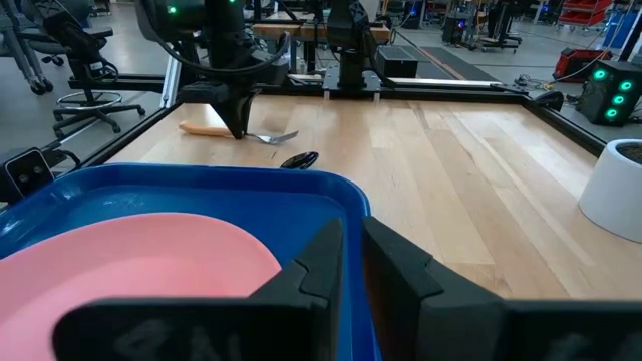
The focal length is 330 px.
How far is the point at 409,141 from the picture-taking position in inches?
20.62

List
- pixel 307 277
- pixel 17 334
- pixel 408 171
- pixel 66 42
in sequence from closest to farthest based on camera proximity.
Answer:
pixel 307 277 → pixel 17 334 → pixel 408 171 → pixel 66 42

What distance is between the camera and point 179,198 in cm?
35.5

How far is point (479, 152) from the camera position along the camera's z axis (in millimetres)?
496

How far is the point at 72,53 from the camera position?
0.685 m

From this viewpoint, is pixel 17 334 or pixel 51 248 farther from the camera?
pixel 51 248

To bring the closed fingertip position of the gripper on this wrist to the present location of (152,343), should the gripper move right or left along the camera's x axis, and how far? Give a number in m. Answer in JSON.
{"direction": "left", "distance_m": 0.029}

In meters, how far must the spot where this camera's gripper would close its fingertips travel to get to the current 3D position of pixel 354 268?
0.171

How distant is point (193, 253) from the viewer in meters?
0.260

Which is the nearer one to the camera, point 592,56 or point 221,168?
point 221,168

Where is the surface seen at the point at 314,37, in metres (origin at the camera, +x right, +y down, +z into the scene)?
(-0.027, -0.811, 1.858)

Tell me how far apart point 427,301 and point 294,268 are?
28mm

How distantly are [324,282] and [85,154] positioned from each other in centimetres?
50.1

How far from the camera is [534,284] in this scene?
0.270 m

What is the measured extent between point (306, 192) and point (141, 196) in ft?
0.599

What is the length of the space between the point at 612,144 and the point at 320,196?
325 mm

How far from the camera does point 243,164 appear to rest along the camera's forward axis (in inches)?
17.10

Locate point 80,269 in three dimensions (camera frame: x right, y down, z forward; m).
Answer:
(-0.177, 0.067, 0.239)

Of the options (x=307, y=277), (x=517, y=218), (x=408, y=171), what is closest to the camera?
(x=307, y=277)

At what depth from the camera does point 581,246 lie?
31.7cm

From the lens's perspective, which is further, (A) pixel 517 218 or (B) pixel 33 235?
(A) pixel 517 218

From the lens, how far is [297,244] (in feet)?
0.966

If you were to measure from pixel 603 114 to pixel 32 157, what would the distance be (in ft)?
12.825

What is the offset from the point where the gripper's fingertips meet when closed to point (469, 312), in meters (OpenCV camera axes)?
(0.011, 0.001, -0.062)

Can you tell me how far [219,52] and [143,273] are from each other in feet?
0.955

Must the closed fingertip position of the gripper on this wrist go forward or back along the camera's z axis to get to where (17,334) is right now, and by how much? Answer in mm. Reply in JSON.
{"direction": "forward", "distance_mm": 87}

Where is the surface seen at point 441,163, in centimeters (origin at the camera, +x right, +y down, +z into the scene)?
(17.4, -2.1, 46.1)
